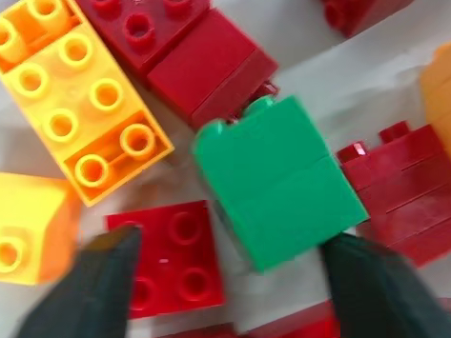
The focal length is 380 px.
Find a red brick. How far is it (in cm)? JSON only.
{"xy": [167, 258], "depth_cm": 10.7}
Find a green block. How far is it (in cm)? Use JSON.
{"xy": [278, 182], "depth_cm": 9.2}
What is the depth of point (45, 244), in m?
0.101
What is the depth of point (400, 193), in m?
0.110
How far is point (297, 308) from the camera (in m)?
0.118
